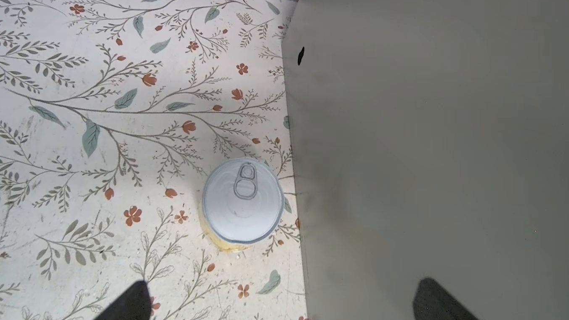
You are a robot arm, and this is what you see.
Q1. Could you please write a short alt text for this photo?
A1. A can with a pull-tab lid sits on a floral-patterned surface beside a plain grey area.

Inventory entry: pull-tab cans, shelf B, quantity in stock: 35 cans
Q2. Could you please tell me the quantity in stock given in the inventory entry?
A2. The entry lists 35 cans in stock.

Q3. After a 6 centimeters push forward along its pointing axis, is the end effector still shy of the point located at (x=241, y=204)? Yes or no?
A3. Yes.

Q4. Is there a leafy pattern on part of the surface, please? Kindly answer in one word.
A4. Yes

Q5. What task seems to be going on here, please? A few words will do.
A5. Possibly reaching for a can

